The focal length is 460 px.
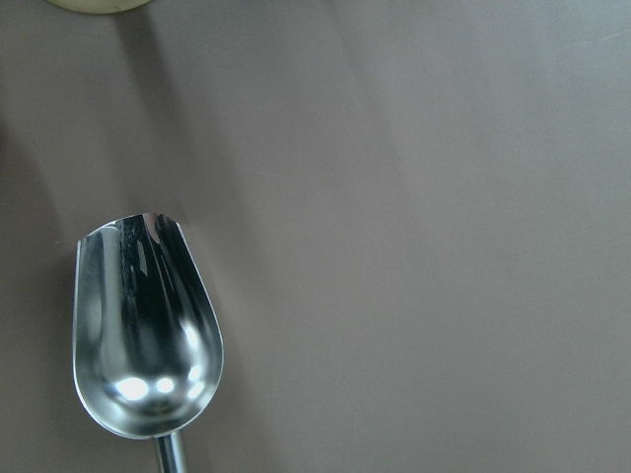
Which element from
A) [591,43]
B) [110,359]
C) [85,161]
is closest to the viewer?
[110,359]

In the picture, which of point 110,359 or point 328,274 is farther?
point 328,274

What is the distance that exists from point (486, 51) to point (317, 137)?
144 millimetres

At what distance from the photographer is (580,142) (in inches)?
13.87

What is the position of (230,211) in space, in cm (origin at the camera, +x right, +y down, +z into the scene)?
(-6.4, -1.8, 33.7)

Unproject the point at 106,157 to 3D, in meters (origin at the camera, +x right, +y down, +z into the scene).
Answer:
(-0.152, -0.056, 0.329)

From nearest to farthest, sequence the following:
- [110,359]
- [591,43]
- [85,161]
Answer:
[110,359] → [85,161] → [591,43]

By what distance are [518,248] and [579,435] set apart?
15.7cm

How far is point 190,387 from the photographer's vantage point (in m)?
0.308

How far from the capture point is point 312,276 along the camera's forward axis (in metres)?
0.342

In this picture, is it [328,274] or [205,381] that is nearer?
[205,381]

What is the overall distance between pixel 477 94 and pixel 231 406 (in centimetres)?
30.0

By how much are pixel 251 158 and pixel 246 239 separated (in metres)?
0.061

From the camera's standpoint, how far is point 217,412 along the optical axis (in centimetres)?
34.1

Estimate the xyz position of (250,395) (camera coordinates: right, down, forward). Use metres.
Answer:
(-0.049, 0.121, 0.342)

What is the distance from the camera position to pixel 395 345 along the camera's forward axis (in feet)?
1.142

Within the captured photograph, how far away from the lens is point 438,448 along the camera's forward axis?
0.353 meters

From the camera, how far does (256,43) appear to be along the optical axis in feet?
1.096

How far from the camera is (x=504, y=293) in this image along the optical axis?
0.352m

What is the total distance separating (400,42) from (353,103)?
58mm

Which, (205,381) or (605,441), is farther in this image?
(605,441)

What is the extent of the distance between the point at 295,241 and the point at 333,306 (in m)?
0.057

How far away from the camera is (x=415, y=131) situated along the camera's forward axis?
1.128 feet
